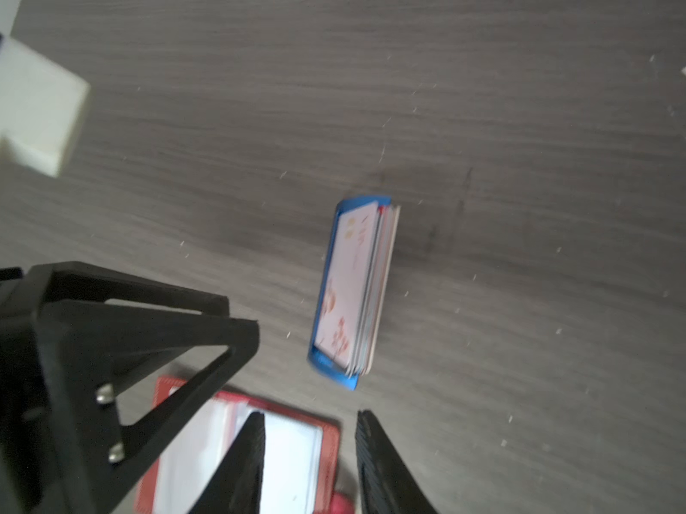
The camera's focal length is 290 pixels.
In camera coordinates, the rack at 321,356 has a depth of 184 mm.
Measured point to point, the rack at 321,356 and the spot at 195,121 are 242 mm apart.
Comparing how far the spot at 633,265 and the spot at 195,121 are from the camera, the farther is the spot at 195,121.
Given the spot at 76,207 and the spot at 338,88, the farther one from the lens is the spot at 76,207.
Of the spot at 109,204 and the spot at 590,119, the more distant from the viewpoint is the spot at 109,204.
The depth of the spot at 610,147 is 193 mm.
